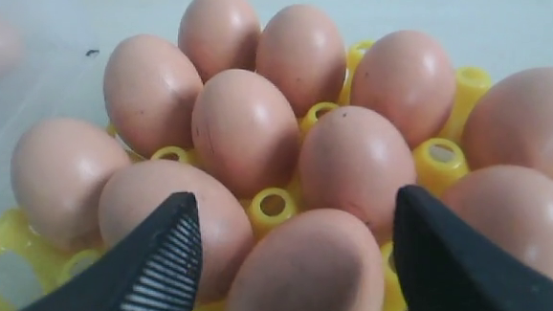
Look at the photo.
Gripper vs the brown egg at (307, 289) in the camera picture: move up or move down to point straight at it? Format: JSON
Answer:
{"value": "down"}
How far should the hand move laterally to line up with the brown egg at (307, 289) in inches? Format: JSON Count right as positive.
Answer:
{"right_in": 0.1}
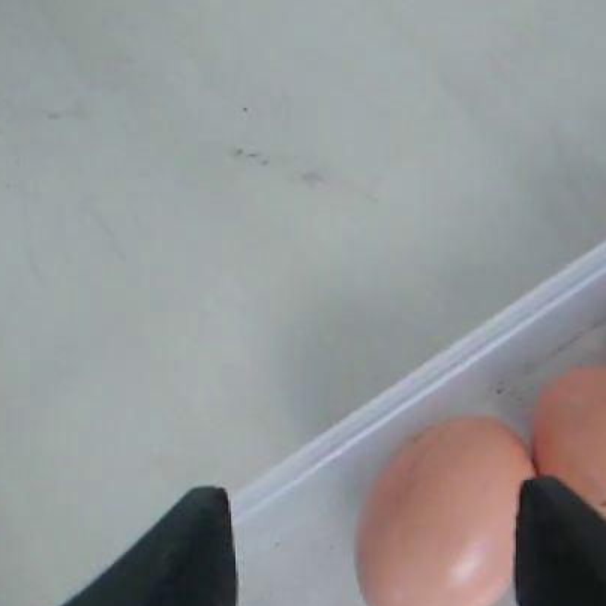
How far should the hand move laterally to line up with the brown egg at (440, 525) in inches? Format: JSON Count right as positive.
Answer:
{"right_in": 0.7}
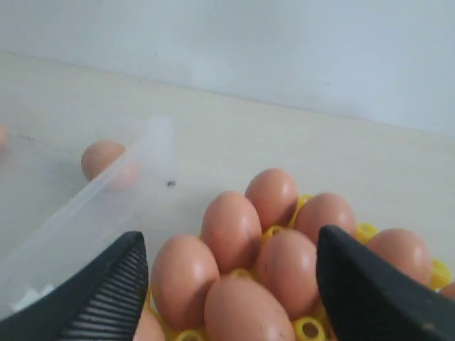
How far should the hand move laterally to line up with the tray at (366, 230) in inches? Format: JSON Use signs: + is right.
Answer:
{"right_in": 4.0}
